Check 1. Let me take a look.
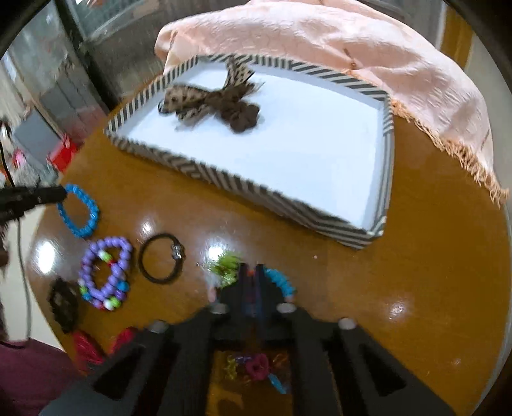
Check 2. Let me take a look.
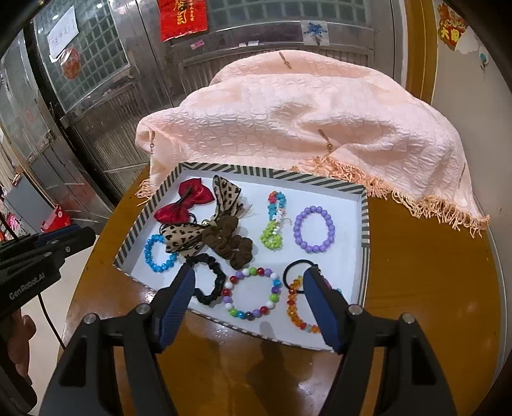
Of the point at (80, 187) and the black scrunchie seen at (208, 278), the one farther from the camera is the point at (80, 187).
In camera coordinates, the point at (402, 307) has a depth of 171 mm.
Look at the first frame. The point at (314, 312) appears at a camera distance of 124 mm.
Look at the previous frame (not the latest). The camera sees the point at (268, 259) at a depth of 145 mm.
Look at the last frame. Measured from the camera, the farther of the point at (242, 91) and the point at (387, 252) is the point at (242, 91).
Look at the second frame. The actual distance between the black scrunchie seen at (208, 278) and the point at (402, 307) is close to 263 mm.
